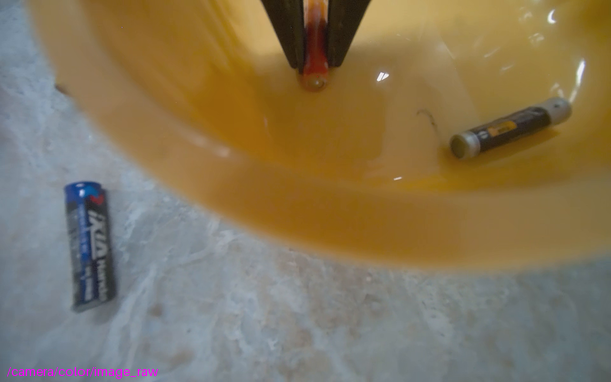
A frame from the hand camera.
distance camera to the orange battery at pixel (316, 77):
8.7 cm.
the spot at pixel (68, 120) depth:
9.1 cm.
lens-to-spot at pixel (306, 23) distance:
8.4 cm.
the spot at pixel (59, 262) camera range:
7.6 cm.
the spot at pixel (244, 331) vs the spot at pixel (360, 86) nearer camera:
The spot at pixel (244, 331).
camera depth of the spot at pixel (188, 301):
7.1 cm.
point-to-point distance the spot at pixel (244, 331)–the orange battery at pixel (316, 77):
9.0 cm.
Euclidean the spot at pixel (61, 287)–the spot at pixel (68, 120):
6.3 cm.
